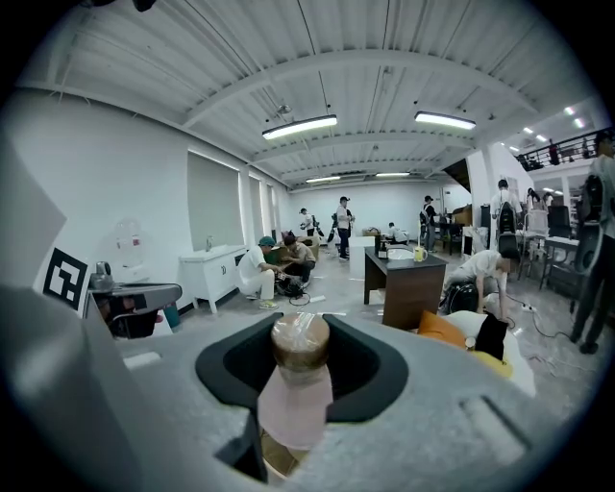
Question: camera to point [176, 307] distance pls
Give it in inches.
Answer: ~54.6 inches

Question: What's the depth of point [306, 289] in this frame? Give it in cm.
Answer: ~228.5 centimetres

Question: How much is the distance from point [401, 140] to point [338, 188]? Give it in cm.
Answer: ~259.7 centimetres

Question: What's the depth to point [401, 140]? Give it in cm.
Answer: ~231.7 centimetres

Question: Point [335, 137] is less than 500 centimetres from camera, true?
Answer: yes

